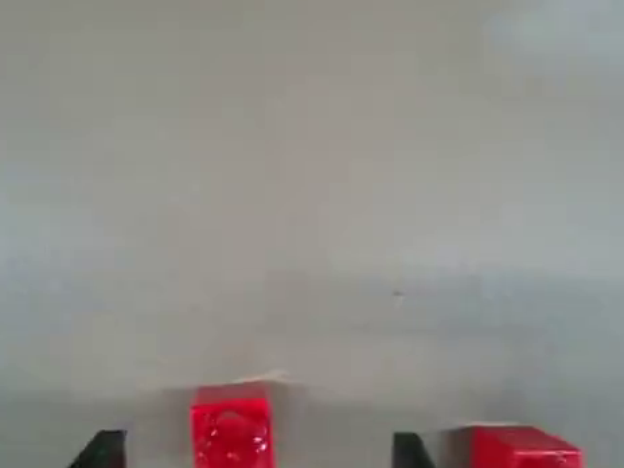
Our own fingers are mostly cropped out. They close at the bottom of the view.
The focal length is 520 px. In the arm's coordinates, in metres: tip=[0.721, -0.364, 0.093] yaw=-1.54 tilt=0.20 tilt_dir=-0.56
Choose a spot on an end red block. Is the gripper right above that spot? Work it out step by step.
End red block: at (234, 443)
Spot straight below the gripper: (256, 410)
Error right in the picture ~ -0.008 m
Error up in the picture ~ -0.010 m
Picture right, in the arm's axes = (cos(yaw), sin(yaw)) = (cos(-1.54), sin(-1.54)) = (0.031, -1.000)
Picture up, in the arm's axes = (-sin(yaw), cos(yaw)) = (1.000, 0.031)
Move = error right * picture right + error up * picture up = -0.008 * (0.031, -1.000) + (-0.010) * (1.000, 0.031) = (-0.010, 0.008) m
Target = tip + move = (0.721, -0.364) + (-0.010, 0.008) = (0.711, -0.356) m
Distance to move = sqrt((-0.010)**2 + 0.008**2) = 0.013 m
Lined up (within 0.02 m)? 0.013 < 0.02, so yes
